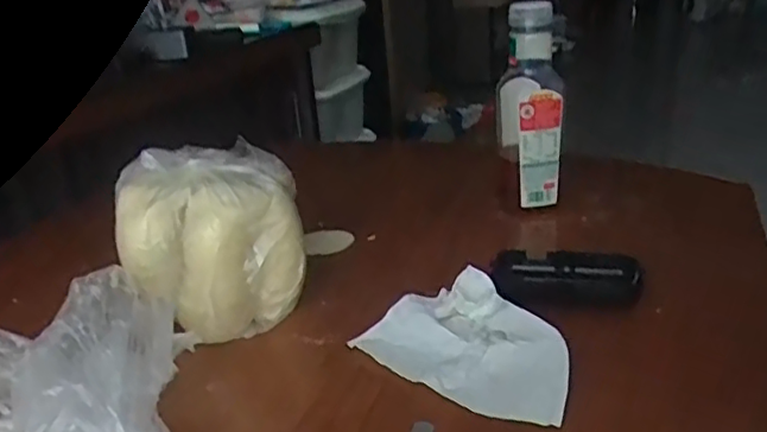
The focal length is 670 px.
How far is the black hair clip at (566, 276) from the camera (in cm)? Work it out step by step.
Edges: (492, 272), (641, 278)
Real size ~ 11.8 cm
Apparent size = sqrt((641 - 492)**2 + (278 - 272)**2) = 149 px
Distance from the camera = focal length * real size / apparent size = 670 * 11.8 / 149 = 53.1 cm
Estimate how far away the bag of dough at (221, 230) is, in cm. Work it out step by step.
Edges: (188, 146), (190, 350)
Real size ~ 15.9 cm
Apparent size = sqrt((190 - 188)**2 + (350 - 146)**2) = 204 px
Distance from the camera = focal length * real size / apparent size = 670 * 15.9 / 204 = 52.2 cm
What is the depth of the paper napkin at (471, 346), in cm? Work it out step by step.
Edges: (367, 329), (561, 424)
Real size ~ 14.5 cm
Apparent size = sqrt((561 - 367)**2 + (424 - 329)**2) = 216 px
Distance from the camera = focal length * real size / apparent size = 670 * 14.5 / 216 = 45.0 cm
